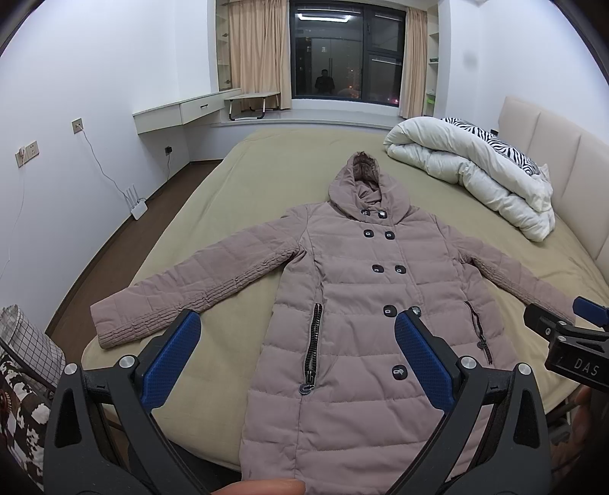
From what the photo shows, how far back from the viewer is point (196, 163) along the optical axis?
2.37 m

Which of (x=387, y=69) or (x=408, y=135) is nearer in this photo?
(x=408, y=135)

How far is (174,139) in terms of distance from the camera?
6.378ft

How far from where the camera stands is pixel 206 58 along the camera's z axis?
154.9 centimetres

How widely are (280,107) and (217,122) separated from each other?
0.93 meters

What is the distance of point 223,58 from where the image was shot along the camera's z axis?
197.0cm

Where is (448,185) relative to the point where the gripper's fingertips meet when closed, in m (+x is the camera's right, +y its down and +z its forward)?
(0.689, -0.324, 0.771)

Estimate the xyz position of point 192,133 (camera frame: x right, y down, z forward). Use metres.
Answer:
(-1.156, -1.224, 2.094)

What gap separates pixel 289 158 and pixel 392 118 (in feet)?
7.74

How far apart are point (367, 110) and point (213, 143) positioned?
202.9 centimetres

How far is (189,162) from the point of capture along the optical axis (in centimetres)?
235.9

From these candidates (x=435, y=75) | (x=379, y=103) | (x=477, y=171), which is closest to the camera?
(x=477, y=171)

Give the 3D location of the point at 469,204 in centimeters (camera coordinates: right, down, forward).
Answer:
(70.2, -18.1, 77.2)

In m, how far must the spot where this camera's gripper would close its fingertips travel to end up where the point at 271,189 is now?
0.68

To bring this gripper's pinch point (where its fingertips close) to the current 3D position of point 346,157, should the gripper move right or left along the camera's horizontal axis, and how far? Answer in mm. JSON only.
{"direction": "right", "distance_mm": 218}

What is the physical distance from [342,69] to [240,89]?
135.1 centimetres

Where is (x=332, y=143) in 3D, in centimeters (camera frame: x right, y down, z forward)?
(17.9, -59.0, 122.6)

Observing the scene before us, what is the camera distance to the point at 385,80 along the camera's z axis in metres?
2.41

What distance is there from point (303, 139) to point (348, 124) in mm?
1137

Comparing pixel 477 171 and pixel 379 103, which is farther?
pixel 379 103

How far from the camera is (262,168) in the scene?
2.967 feet

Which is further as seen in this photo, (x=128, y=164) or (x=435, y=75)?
(x=435, y=75)

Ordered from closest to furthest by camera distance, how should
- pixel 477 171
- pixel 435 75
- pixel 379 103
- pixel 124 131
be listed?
pixel 477 171 → pixel 124 131 → pixel 435 75 → pixel 379 103

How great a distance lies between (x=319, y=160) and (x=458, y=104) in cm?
205.4

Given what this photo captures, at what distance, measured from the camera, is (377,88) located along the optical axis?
8.293 ft

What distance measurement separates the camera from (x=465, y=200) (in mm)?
799
